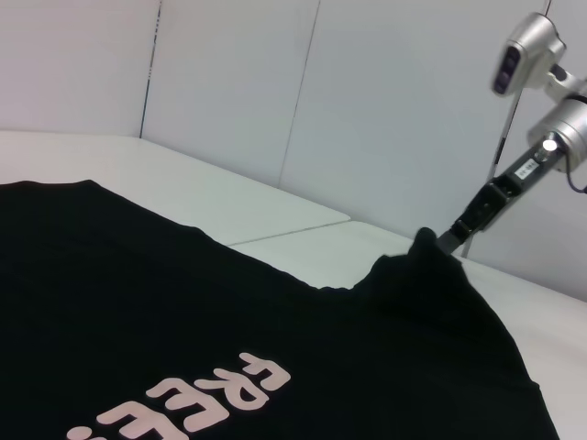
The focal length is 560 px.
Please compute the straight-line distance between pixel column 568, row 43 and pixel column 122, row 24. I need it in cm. 78.6 centimetres.
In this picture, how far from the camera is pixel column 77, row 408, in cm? 33.6 centimetres.
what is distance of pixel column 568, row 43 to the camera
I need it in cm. 78.6 centimetres.
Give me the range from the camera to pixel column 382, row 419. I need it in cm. 39.7 centimetres.
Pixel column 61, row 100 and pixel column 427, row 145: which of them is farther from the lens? Pixel column 61, row 100.
